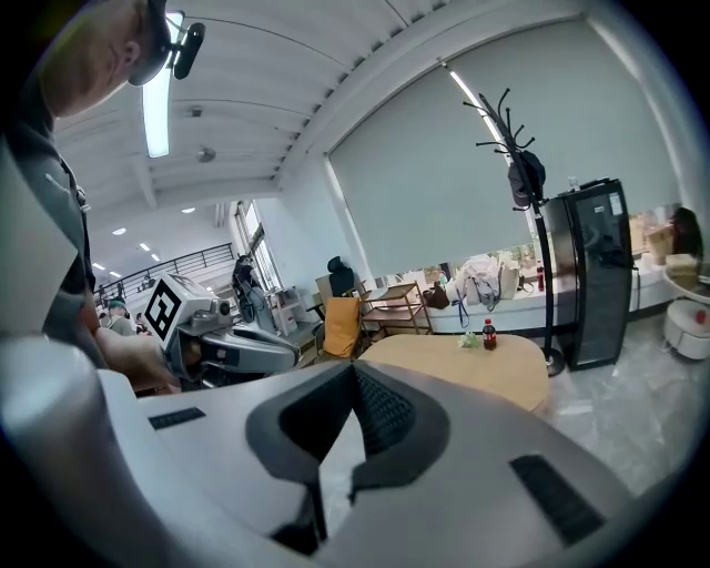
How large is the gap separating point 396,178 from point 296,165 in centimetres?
159.8

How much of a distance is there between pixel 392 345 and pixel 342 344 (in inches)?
18.09

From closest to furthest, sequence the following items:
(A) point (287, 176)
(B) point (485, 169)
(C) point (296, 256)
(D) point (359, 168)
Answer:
(B) point (485, 169) → (D) point (359, 168) → (A) point (287, 176) → (C) point (296, 256)

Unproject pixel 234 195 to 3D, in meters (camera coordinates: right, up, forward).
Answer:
(-1.856, 1.297, 2.076)

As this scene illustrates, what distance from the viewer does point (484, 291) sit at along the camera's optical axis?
1162mm

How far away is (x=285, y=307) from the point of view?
8.875 ft

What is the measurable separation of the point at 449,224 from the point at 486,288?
25.82 inches

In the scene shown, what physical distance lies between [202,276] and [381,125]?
478.1 centimetres

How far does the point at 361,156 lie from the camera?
1715 mm

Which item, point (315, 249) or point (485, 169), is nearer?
point (485, 169)

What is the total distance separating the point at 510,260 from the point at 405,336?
46.15 inches

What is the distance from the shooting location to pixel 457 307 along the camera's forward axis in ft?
4.532

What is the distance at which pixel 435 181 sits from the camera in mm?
1325

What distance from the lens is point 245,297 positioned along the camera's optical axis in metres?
2.557

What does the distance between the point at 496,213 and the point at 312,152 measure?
89.23 inches

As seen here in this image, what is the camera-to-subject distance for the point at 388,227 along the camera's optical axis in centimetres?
183.0

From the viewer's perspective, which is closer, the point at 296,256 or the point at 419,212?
the point at 419,212

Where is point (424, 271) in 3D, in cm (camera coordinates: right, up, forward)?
(82.9, 11.2, 194.3)

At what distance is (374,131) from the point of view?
58.45 inches

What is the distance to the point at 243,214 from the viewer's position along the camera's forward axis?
417.7 cm

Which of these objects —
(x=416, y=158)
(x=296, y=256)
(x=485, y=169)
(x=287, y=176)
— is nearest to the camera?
(x=485, y=169)

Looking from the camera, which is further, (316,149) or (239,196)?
(239,196)

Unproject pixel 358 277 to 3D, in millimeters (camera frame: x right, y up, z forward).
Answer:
(37, 32, 2079)
